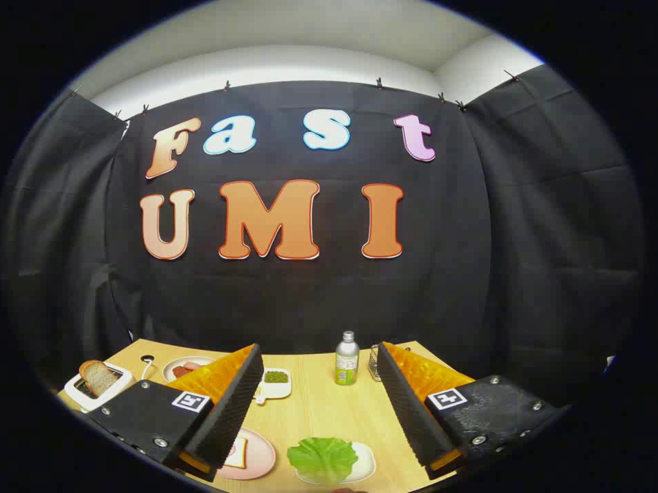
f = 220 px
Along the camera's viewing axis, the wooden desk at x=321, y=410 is 15.4 inches out.
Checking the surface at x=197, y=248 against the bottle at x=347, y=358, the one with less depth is the bottle at x=347, y=358.
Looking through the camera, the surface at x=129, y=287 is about 28.6 inches away.
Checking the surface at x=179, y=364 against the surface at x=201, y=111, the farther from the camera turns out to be the surface at x=201, y=111.
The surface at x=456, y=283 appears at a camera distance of 32.6 inches.
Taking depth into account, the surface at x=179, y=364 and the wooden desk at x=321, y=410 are 17.8 inches apart.
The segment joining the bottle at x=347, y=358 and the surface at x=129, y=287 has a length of 40.3 inches.
